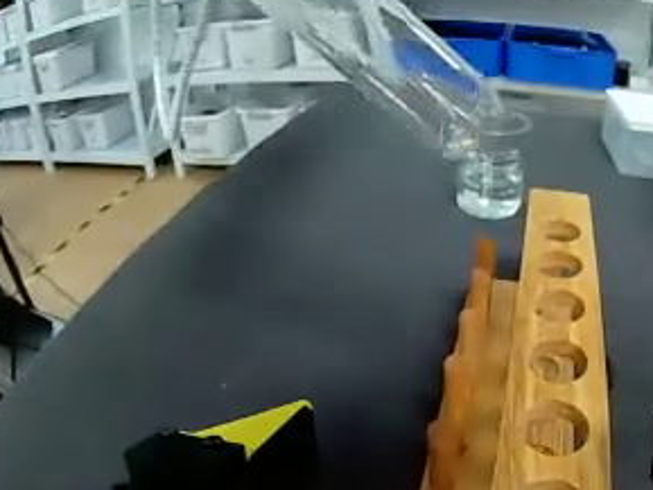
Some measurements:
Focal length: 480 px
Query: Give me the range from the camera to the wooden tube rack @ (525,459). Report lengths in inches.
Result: 4.7 in
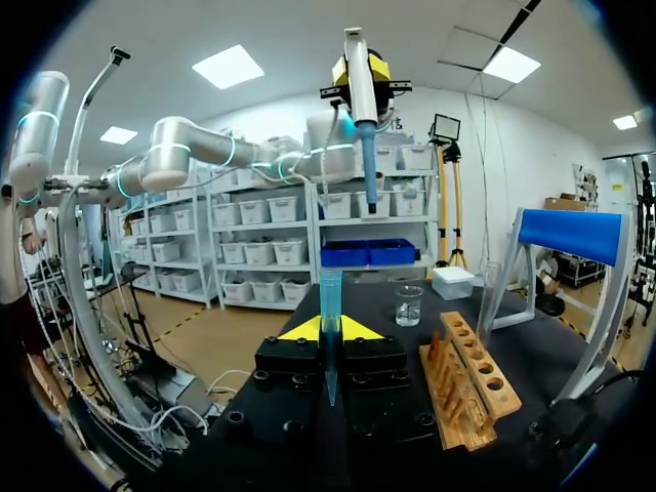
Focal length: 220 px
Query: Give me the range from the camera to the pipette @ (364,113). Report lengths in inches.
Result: 7.1 in
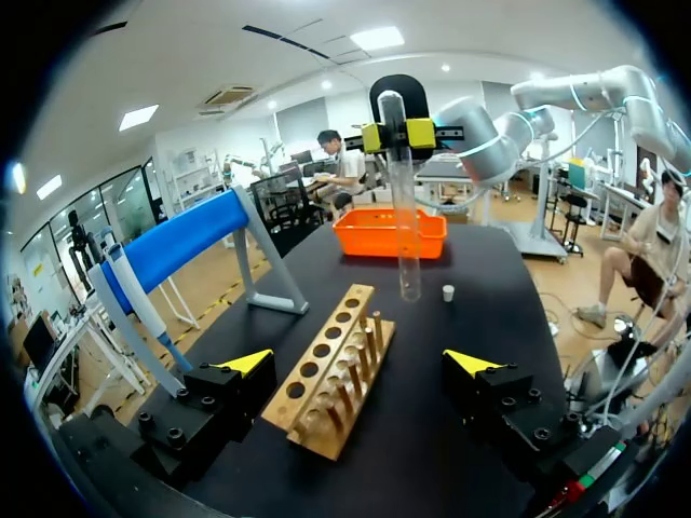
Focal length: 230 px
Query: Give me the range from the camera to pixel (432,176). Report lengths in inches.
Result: 64.9 in
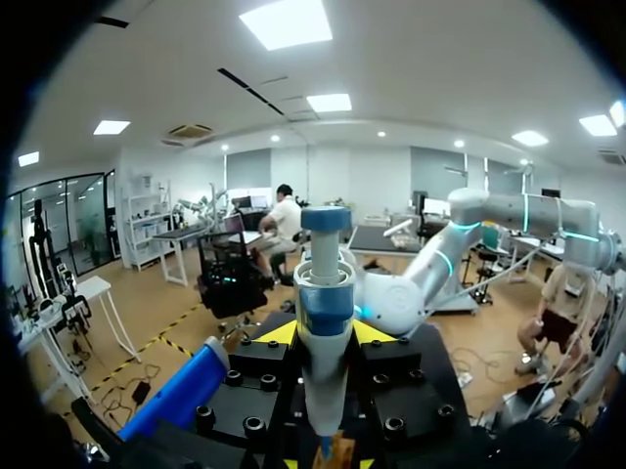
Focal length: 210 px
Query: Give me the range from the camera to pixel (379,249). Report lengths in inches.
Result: 70.0 in
